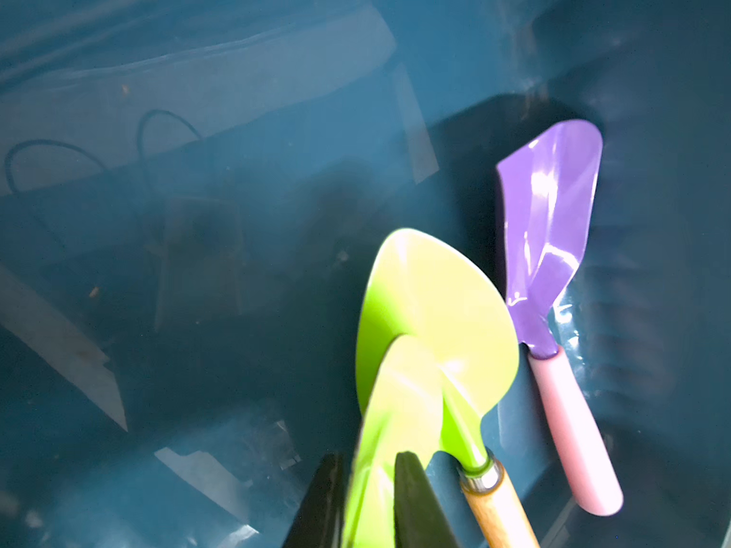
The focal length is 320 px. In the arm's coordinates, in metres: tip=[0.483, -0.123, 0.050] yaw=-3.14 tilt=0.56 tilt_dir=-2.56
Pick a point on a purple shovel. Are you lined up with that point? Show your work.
Purple shovel: pixel (549, 176)
Going straight down, the gripper lands at: (331, 415)
Offset right in the picture: about 0.089 m
Offset up in the picture: about 0.084 m
Picture right, in the arm's axes = (cos(yaw), sin(yaw)) = (cos(-3.14), sin(-3.14)) = (-1.000, -0.002)
Picture up, in the arm's axes = (-sin(yaw), cos(yaw)) = (0.002, -1.000)
Move = offset right * picture right + offset up * picture up = 0.089 * (-1.000, -0.002) + 0.084 * (0.002, -1.000) = (-0.089, -0.084) m
Target = tip + move = (0.483, -0.123) + (-0.089, -0.084) = (0.394, -0.207) m
Length of the move = sqrt((-0.089)^2 + (-0.084)^2) = 0.122 m
Lined up (within 0.02 m)? 0.122 >= 0.02, so no
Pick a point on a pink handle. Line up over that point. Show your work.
Pink handle: pixel (593, 484)
Going straight down, the gripper lands at: (331, 415)
Offset right in the picture: about 0.143 m
Offset up in the picture: about -0.066 m
Picture right, in the arm's axes = (cos(yaw), sin(yaw)) = (cos(-3.14), sin(-3.14)) = (-1.000, -0.002)
Picture up, in the arm's axes = (-sin(yaw), cos(yaw)) = (0.002, -1.000)
Move = offset right * picture right + offset up * picture up = 0.143 * (-1.000, -0.002) + (-0.066) * (0.002, -1.000) = (-0.143, 0.066) m
Target = tip + move = (0.483, -0.123) + (-0.143, 0.066) = (0.340, -0.057) m
Length of the move = sqrt((-0.143)^2 + 0.066^2) = 0.157 m
Lined up to begin with (within 0.02 m)? 0.157 >= 0.02, so no
